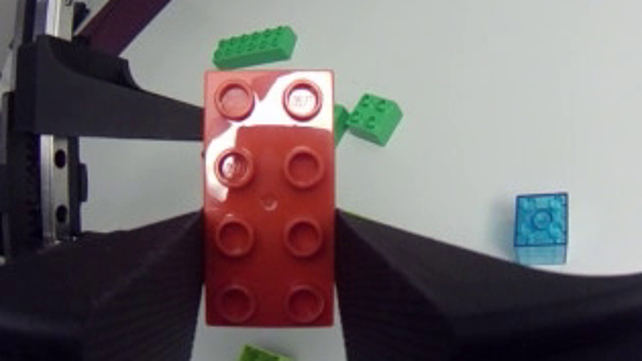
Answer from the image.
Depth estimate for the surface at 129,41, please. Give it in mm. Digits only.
674
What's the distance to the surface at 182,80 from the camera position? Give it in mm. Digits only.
540
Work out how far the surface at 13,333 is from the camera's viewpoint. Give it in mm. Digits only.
35
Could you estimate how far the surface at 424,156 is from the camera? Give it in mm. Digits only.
338
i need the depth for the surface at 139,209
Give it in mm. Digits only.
460
